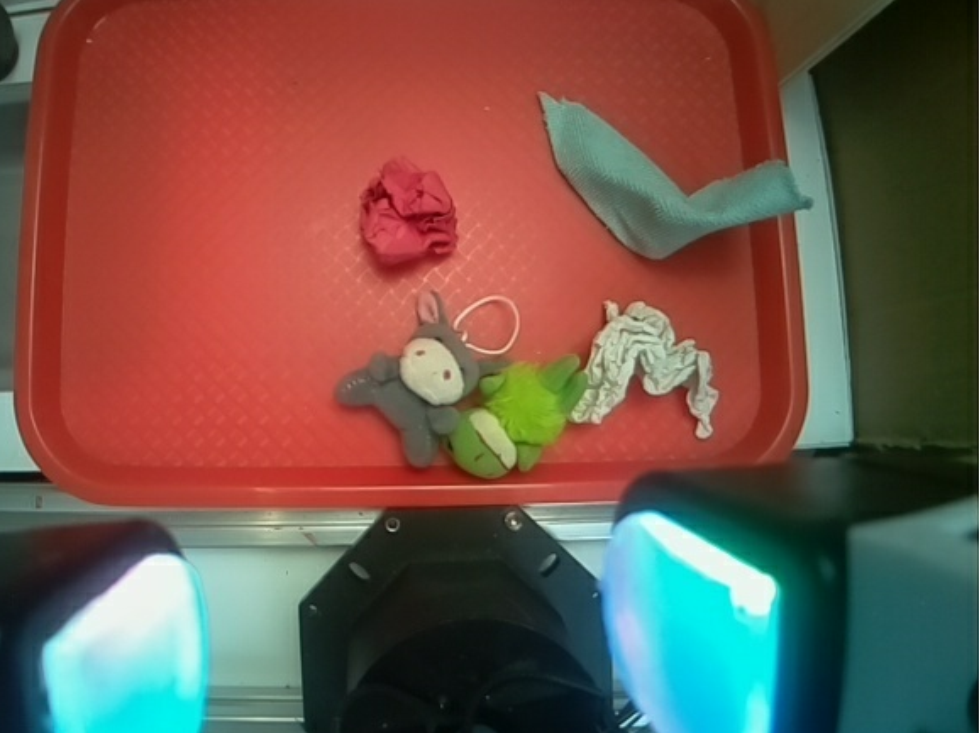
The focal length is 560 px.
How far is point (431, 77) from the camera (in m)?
0.304
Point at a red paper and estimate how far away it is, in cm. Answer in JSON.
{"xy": [410, 212], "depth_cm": 26.1}
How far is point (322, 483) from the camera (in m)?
0.275
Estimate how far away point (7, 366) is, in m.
0.290
